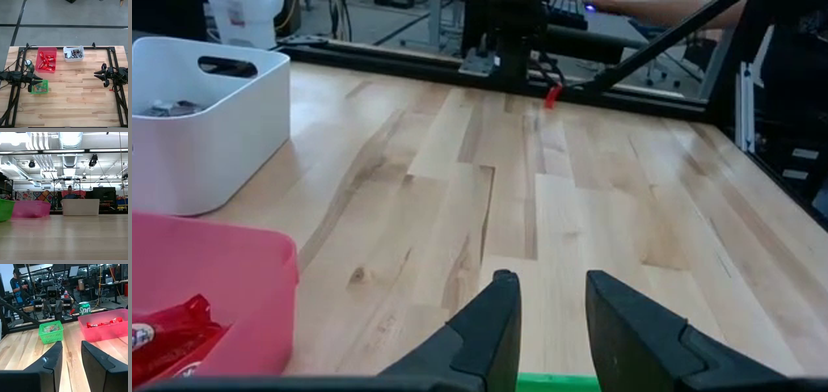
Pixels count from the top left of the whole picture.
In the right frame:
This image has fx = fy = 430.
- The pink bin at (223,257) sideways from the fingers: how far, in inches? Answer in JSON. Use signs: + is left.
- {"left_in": 6.4}
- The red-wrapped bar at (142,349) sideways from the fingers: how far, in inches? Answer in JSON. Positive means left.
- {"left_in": 7.7}
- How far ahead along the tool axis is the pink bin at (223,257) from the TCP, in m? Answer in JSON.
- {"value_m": 0.103}
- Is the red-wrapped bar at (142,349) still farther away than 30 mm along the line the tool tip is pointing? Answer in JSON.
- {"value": true}
